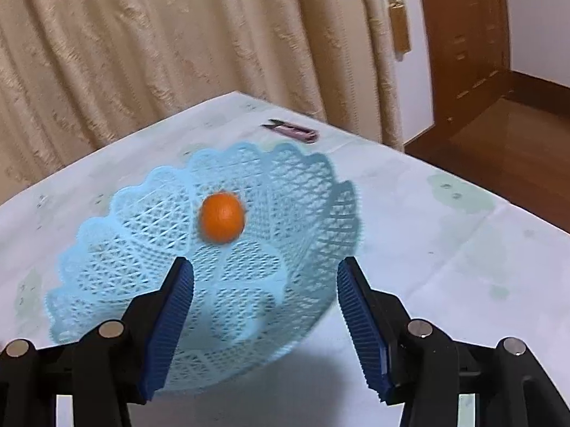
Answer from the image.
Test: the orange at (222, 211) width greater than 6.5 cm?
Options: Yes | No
No
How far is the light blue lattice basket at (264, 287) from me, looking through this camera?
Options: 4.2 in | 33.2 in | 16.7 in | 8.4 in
8.4 in
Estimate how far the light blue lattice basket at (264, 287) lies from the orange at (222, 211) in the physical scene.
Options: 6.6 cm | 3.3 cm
6.6 cm
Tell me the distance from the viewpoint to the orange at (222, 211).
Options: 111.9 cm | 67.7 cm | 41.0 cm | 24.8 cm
24.8 cm
